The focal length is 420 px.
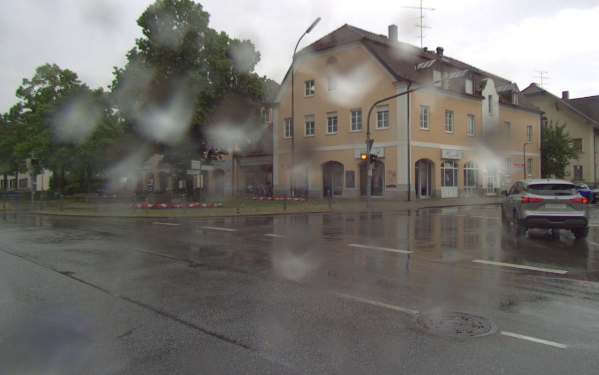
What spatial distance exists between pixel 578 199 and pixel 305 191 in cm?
2769

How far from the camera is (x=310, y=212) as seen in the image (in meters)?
21.8

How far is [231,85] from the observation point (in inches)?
1096

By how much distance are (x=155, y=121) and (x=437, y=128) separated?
18999mm

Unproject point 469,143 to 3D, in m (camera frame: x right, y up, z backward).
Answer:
(13.47, 3.37, -32.42)

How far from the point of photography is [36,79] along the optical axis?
50056mm

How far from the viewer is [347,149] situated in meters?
31.0

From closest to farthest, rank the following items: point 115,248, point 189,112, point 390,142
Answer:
1. point 115,248
2. point 189,112
3. point 390,142

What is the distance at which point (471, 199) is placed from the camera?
104ft

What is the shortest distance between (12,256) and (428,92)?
26.5 metres

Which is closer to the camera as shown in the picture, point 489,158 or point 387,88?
point 387,88

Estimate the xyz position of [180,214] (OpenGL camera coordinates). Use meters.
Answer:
(-5.94, -1.28, -21.88)

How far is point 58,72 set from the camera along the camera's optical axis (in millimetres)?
51868

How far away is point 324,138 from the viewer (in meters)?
32.5

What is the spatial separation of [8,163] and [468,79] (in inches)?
2007

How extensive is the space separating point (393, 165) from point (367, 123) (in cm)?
364

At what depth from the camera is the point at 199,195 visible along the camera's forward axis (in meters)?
29.2

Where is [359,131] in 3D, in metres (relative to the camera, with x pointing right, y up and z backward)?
(4.42, 3.94, -30.32)

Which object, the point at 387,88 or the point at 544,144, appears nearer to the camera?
the point at 387,88

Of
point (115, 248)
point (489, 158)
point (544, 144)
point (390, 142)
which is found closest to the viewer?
point (115, 248)

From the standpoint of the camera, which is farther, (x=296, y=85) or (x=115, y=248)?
(x=296, y=85)

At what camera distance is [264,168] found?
137 ft

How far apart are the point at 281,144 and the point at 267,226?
9276 millimetres
